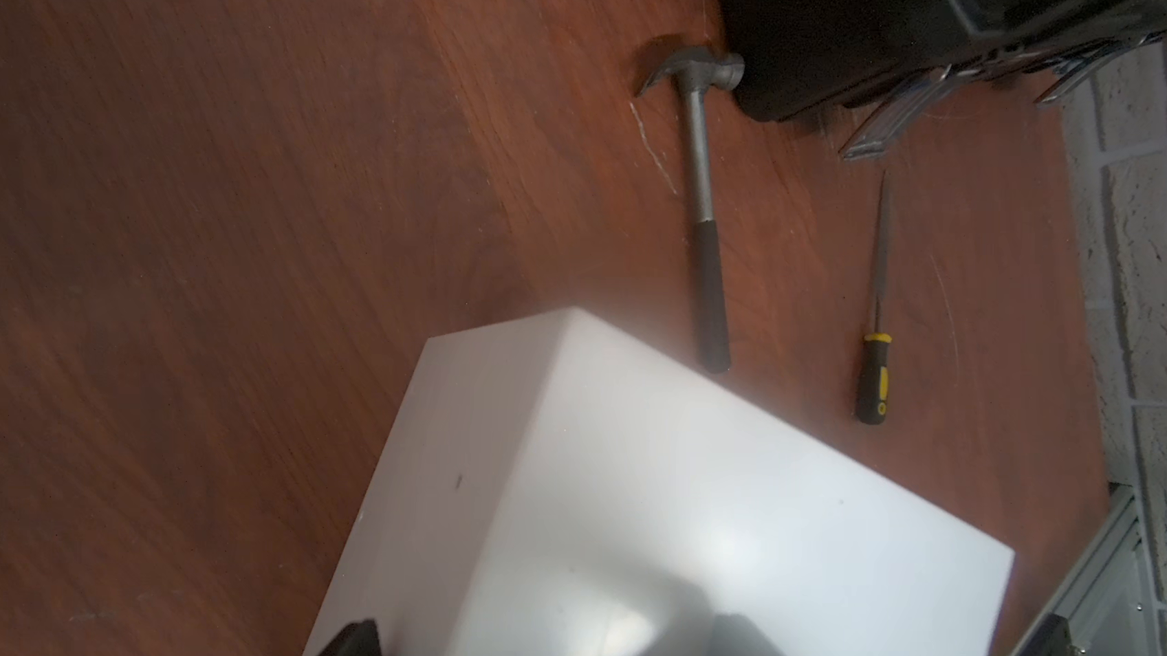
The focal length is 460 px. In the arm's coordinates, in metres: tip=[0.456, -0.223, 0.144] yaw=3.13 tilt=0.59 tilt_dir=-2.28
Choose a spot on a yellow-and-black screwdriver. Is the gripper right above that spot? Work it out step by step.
Yellow-and-black screwdriver: at (873, 375)
Where the gripper would land: (550, 628)
Offset right in the picture ≈ 0.303 m
Offset up in the picture ≈ 0.036 m
Picture right, in the arm's axes = (cos(yaw), sin(yaw)) = (cos(3.13), sin(3.13)) = (-1.000, 0.012)
Picture up, in the arm's axes = (-sin(yaw), cos(yaw)) = (-0.012, -1.000)
Move = offset right · picture right + offset up · picture up = 0.303 · (-1.000, 0.012) + 0.036 · (-0.012, -1.000) = (-0.303, -0.032) m
Goal = tip + move = (0.456, -0.223) + (-0.303, -0.032) = (0.153, -0.255) m
Length of the move = √((-0.303)² + (-0.032)²) = 0.305 m
Lined up (within 0.02 m)? 0.305 ≥ 0.02, so no
